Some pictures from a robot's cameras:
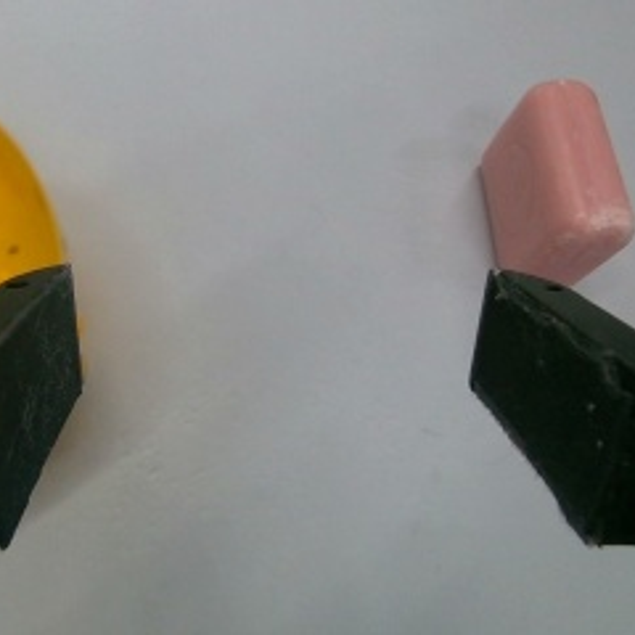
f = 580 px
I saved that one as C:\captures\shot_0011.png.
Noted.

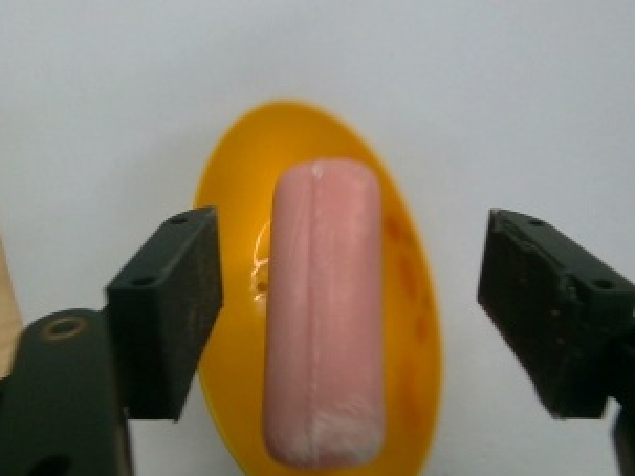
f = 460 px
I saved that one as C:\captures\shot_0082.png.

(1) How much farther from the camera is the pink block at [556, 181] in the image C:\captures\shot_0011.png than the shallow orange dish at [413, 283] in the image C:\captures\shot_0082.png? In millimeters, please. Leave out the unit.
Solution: 73
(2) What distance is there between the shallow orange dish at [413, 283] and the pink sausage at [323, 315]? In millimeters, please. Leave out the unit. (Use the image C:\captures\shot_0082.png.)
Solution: 46
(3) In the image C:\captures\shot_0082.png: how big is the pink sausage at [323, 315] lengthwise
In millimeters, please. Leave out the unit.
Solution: 74
